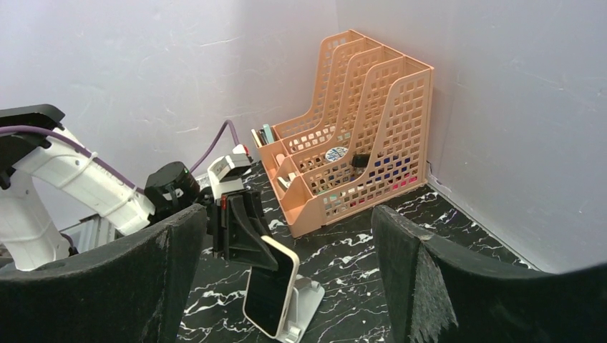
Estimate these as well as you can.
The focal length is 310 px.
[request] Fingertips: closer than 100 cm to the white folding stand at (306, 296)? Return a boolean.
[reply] True
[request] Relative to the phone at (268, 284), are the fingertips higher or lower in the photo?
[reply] Higher.
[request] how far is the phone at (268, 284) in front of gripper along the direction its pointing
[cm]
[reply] 8.7 cm.
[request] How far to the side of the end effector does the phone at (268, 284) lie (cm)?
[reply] 4.3 cm left.
